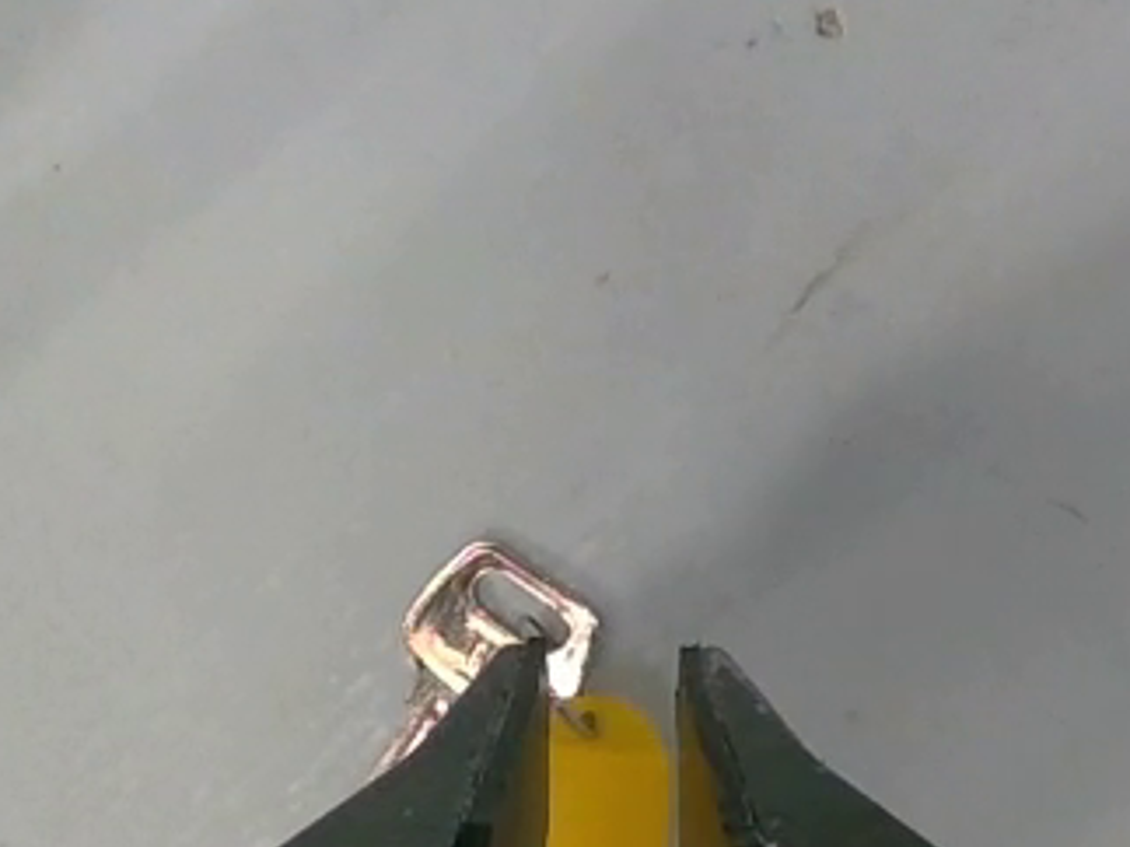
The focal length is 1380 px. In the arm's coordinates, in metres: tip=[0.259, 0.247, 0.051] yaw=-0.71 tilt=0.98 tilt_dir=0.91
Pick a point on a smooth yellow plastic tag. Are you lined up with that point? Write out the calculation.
Smooth yellow plastic tag: at (610, 775)
Where the gripper would land if lowered straight down: (630, 672)
Gap right in the picture ~ -0.002 m
Gap up in the picture ~ -0.014 m
Picture right, in the arm's axes = (cos(yaw), sin(yaw)) = (cos(-0.71), sin(-0.71)) = (0.758, -0.652)
Picture up, in the arm's axes = (-sin(yaw), cos(yaw)) = (0.652, 0.758)
Move = gap right * picture right + gap up * picture up = -0.002 * (0.758, -0.652) + (-0.014) * (0.652, 0.758) = (-0.011, -0.009) m
Goal = tip + move = (0.259, 0.247) + (-0.011, -0.009) = (0.248, 0.238) m
Length of the move = sqrt((-0.011)**2 + (-0.009)**2) = 0.014 m
Lined up (within 0.02 m)? 0.014 < 0.02, so yes
